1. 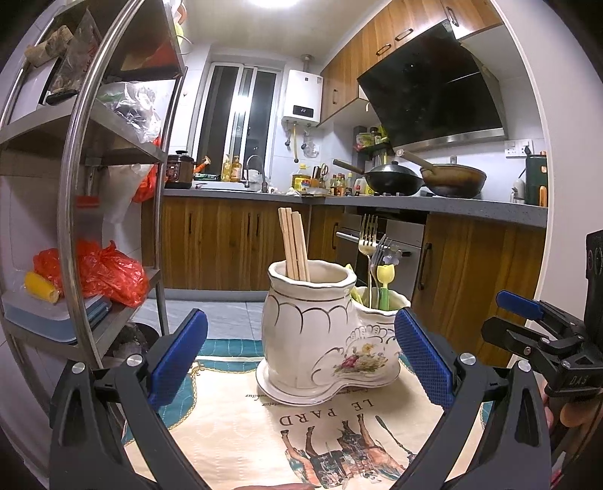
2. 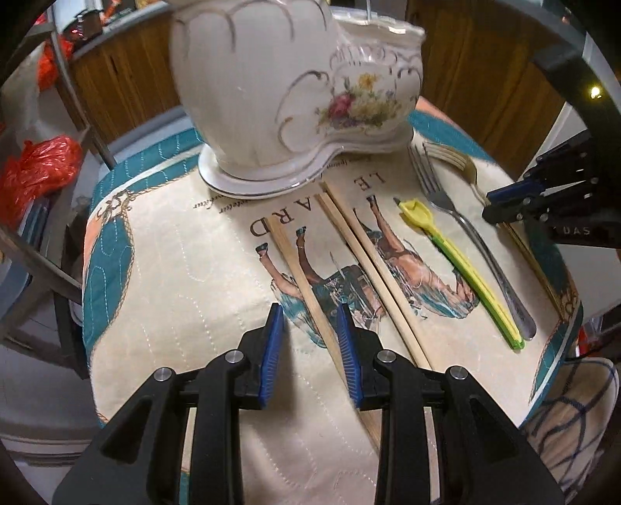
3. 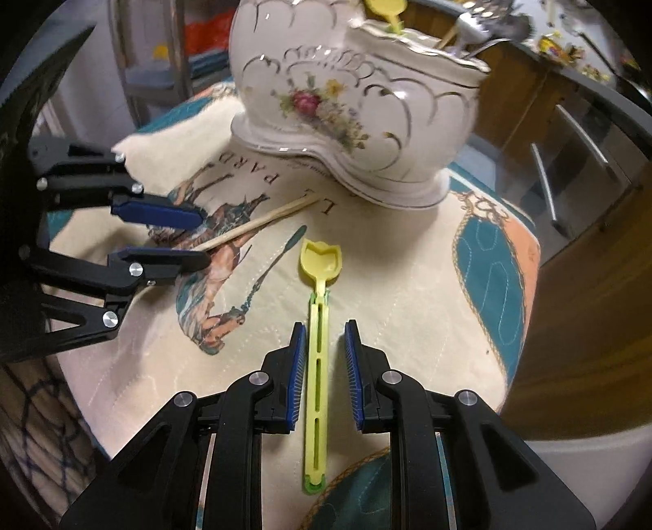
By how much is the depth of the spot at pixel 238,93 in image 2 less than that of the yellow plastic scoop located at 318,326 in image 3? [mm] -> 44 millimeters
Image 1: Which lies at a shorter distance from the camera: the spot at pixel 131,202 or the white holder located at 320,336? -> the white holder located at 320,336
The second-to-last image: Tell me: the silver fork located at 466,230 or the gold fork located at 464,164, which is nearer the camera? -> the silver fork
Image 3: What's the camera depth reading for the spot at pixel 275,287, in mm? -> ~138 millimeters
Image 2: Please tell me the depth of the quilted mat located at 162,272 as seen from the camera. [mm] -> ~137 millimeters
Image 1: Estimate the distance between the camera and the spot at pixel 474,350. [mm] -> ~433 millimeters
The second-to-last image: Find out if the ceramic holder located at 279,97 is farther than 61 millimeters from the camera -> yep
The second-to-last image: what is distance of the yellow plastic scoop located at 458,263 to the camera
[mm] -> ~137 millimeters
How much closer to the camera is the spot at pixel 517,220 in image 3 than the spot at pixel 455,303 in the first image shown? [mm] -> 335 millimeters
